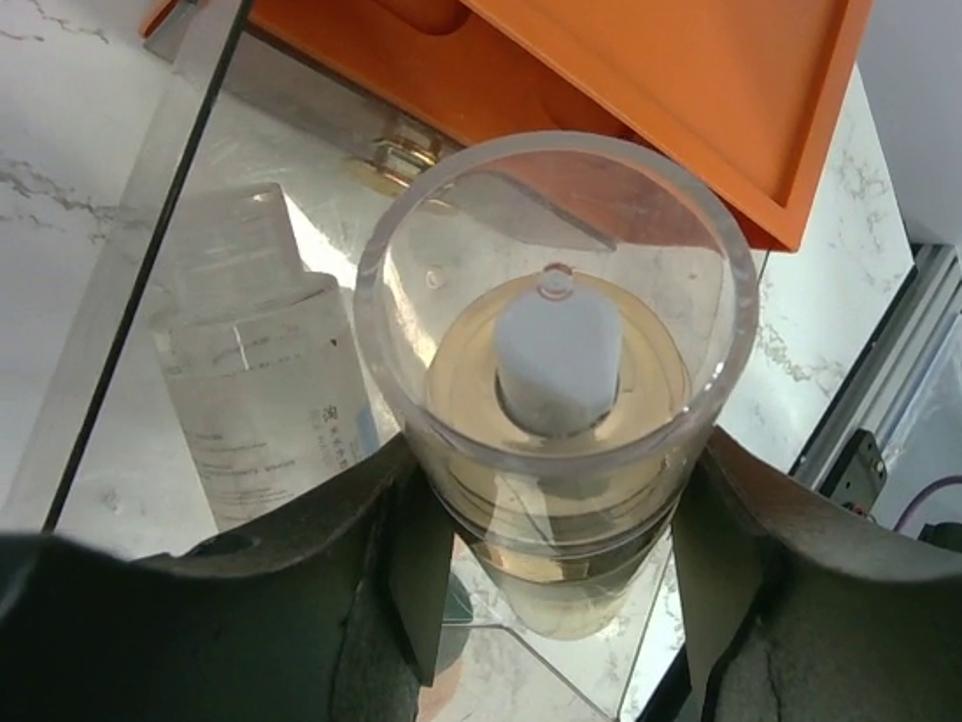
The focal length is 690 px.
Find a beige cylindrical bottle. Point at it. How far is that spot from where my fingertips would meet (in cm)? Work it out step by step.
Where the fingertips would meet: pixel (563, 409), depth ≈ 14.9 cm
Beige cylindrical bottle: pixel (556, 375), depth ≈ 9.0 cm
Forward = object depth − fingertip depth = 9.0 − 14.9 = -5.9 cm
Right of the fingertips ≈ 0.0 cm
Down from the fingertips ≈ -1.2 cm
Distance = √(forward² + right² + down²) = √((-5.9)² + 0.0² + (-1.2)²) = 6.0 cm
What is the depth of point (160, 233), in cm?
11.2
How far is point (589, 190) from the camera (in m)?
0.104
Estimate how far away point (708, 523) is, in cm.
9.9
